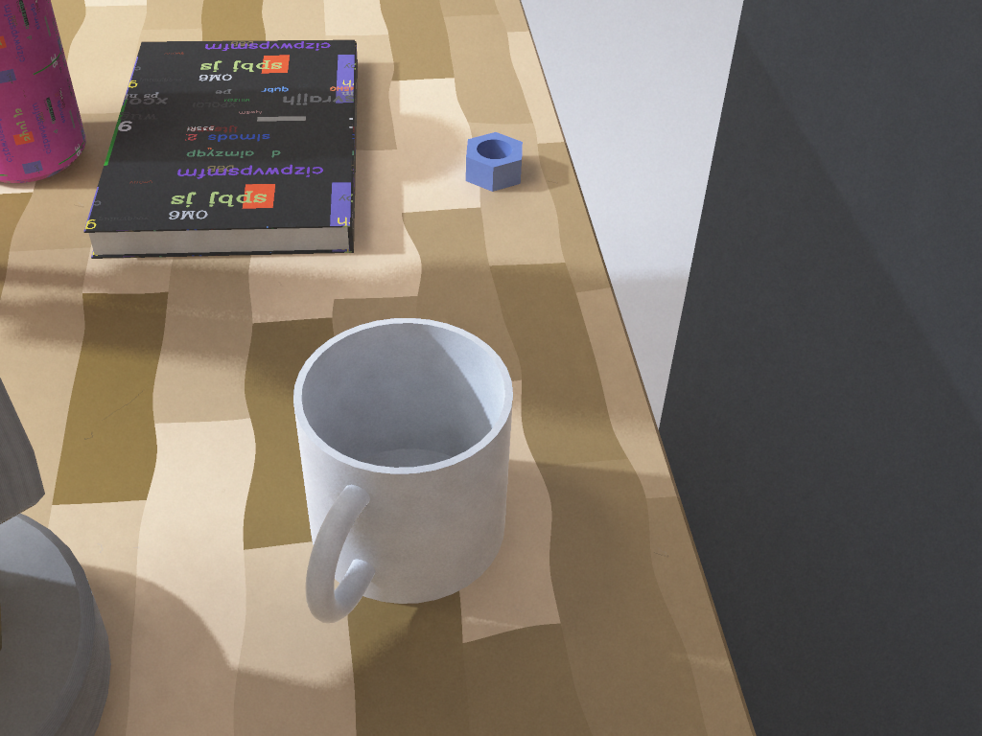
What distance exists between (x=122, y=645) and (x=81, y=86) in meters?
0.425

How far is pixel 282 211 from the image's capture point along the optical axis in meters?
0.598

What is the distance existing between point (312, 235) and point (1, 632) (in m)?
0.273

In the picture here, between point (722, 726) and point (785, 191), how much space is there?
73.8 centimetres

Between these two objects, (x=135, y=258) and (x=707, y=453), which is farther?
(x=707, y=453)

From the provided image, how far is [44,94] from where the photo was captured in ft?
2.000

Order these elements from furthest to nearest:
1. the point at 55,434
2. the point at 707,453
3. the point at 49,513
1. the point at 707,453
2. the point at 55,434
3. the point at 49,513

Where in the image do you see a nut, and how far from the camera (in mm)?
(494,161), 640 mm

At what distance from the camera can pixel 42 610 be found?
15.60 inches

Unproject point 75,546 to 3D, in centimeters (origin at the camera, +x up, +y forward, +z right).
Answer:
(-7.3, 45.9, -17.1)

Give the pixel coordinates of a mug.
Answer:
(402,422)

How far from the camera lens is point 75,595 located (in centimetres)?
40.1

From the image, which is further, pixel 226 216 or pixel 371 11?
pixel 371 11

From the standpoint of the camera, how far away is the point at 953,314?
77.2 cm

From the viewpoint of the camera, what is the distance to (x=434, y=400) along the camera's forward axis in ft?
1.555

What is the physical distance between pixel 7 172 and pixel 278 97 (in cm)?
16.2

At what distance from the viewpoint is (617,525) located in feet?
1.560

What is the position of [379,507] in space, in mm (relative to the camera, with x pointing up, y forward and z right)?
(-50, 403, -40)

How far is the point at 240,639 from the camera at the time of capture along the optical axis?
0.430 meters
